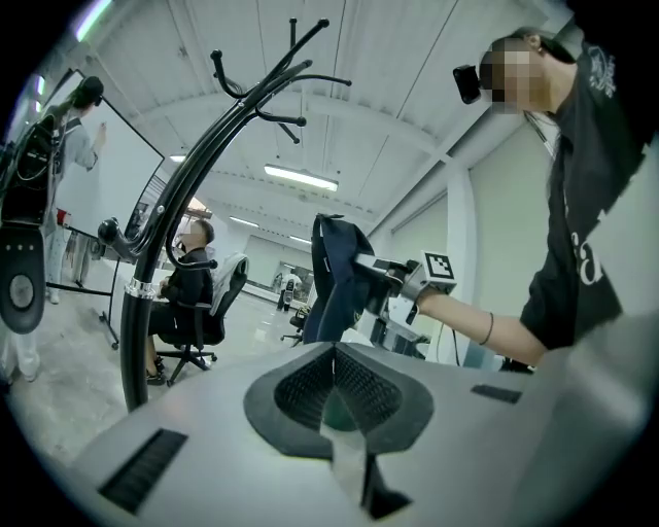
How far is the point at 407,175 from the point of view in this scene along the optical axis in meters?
1.995

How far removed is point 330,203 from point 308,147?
1.320 meters

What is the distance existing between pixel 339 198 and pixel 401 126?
1.942 metres

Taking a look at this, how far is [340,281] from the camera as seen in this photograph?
0.272 meters

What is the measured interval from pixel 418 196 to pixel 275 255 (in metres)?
4.025

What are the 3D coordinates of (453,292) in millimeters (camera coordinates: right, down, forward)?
(952, 239, 1044)

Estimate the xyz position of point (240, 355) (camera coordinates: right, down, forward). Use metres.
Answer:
(-1.207, 1.208, 1.665)

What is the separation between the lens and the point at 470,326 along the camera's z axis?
19.9cm

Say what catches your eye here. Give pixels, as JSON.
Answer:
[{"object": "garment", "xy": [335, 279]}]

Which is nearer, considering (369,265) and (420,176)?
(369,265)

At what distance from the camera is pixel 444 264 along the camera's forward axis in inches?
9.81

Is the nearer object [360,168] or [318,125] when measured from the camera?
[318,125]

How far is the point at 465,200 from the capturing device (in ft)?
3.717

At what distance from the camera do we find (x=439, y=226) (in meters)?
1.681

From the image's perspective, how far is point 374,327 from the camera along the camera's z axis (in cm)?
266.3

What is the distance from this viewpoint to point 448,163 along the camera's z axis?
1373 millimetres

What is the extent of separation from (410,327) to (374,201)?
3.025 m

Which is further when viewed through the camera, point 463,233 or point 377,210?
point 377,210
